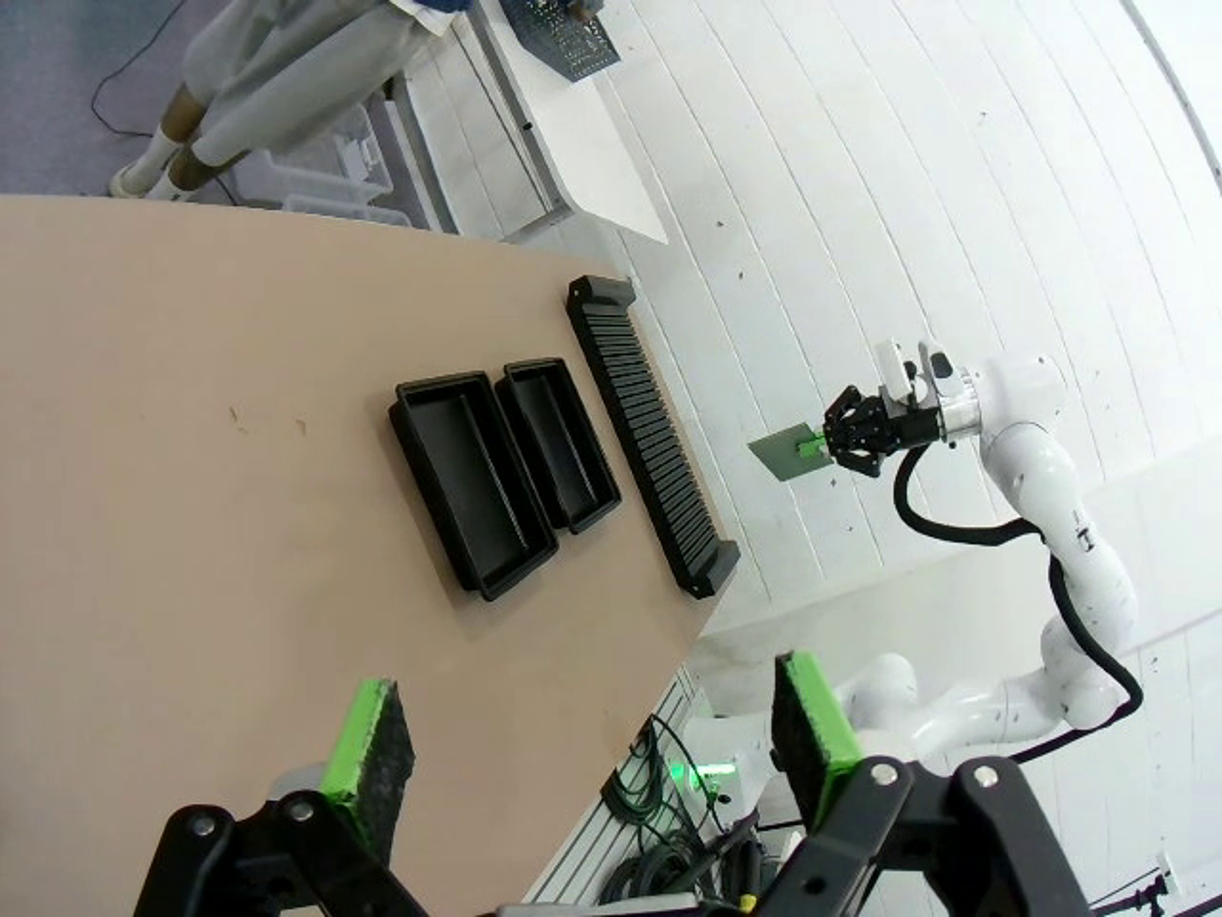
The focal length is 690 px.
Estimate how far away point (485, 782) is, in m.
0.497
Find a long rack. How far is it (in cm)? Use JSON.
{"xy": [650, 430], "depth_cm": 100.2}
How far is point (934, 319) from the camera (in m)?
1.877
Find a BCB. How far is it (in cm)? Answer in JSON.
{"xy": [783, 453], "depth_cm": 84.3}
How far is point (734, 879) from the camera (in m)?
1.055
